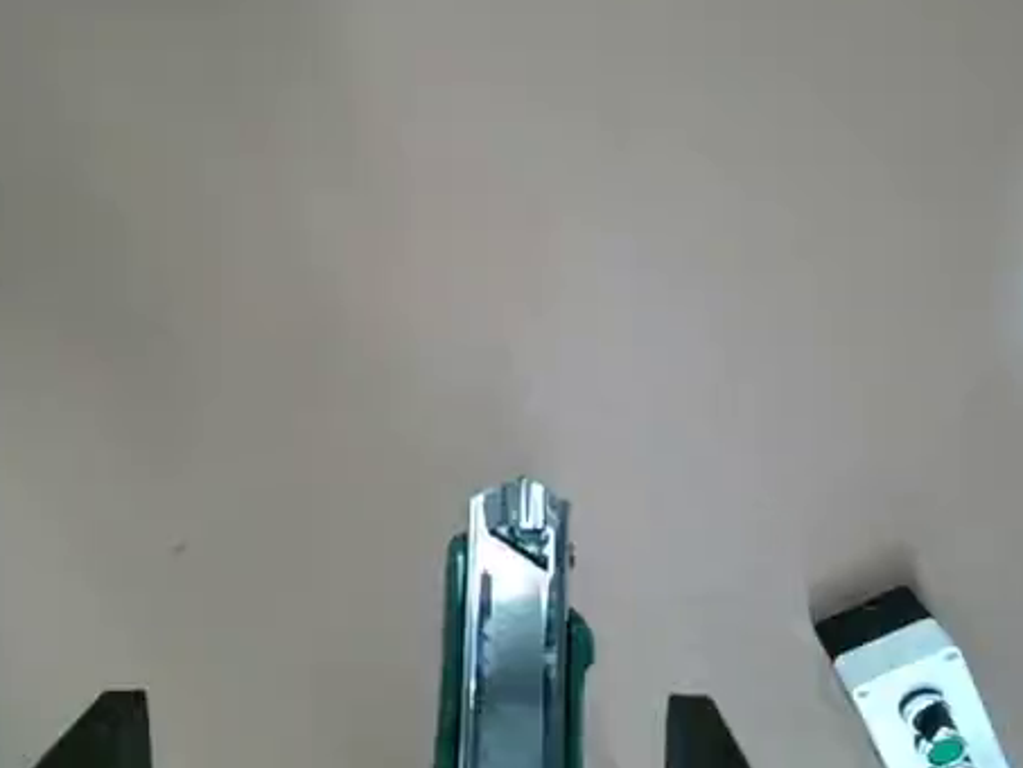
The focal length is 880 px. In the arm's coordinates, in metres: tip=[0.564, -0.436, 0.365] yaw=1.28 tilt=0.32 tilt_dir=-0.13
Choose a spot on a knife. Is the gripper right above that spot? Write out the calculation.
Knife: pixel (513, 681)
Spot straight below the gripper: (420, 238)
Gap right in the image ≈ 0.021 m
Gap up in the image ≈ -0.018 m
Image right, in the arm's axes = (cos(yaw), sin(yaw)) = (cos(1.28), sin(1.28)) = (0.287, 0.958)
Image up, in the arm's axes = (-sin(yaw), cos(yaw)) = (-0.958, 0.287)
Move = gap right × image right + gap up × image up = 0.021 × (0.287, 0.958) + (-0.018) × (-0.958, 0.287) = (0.023, 0.015) m
New position = tip + move = (0.564, -0.436) + (0.023, 0.015) = (0.587, -0.421) m
Length of the move = √(0.023² + 0.015²) = 0.027 m
Lined up (within 0.02 m)? 0.027 ≥ 0.02, so no
